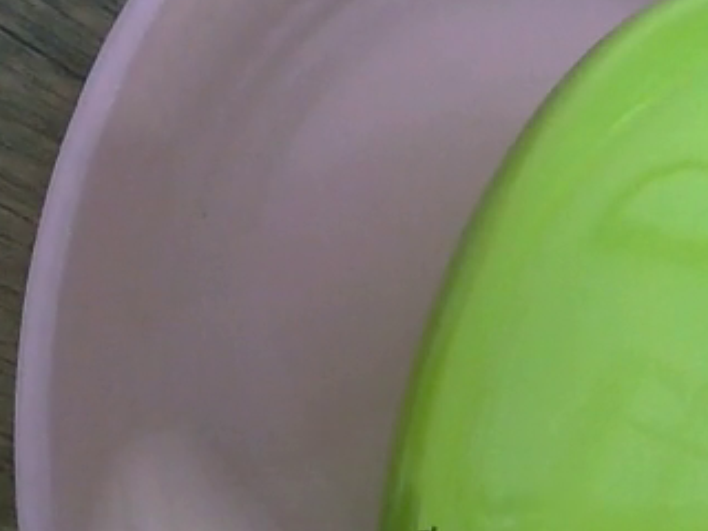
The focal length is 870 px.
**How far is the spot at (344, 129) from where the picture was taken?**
~5.3 inches

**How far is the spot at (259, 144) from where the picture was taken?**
~5.1 inches

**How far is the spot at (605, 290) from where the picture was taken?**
~5.5 inches

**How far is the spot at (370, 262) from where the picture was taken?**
~5.3 inches

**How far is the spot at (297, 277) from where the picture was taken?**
~5.1 inches

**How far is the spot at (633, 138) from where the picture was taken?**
~5.6 inches

